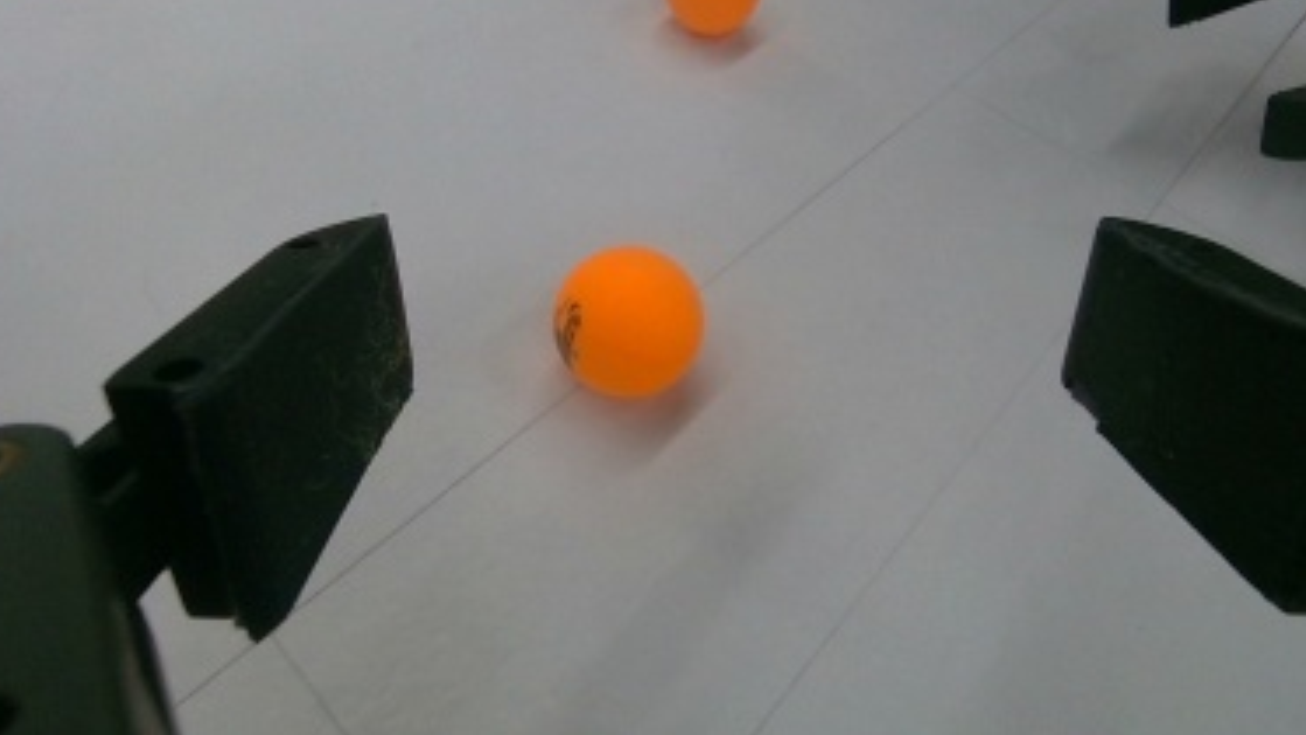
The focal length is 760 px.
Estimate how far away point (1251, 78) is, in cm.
34.9
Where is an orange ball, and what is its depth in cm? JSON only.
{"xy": [631, 316], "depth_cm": 18.5}
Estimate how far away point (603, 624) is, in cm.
17.5
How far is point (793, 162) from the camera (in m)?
0.28
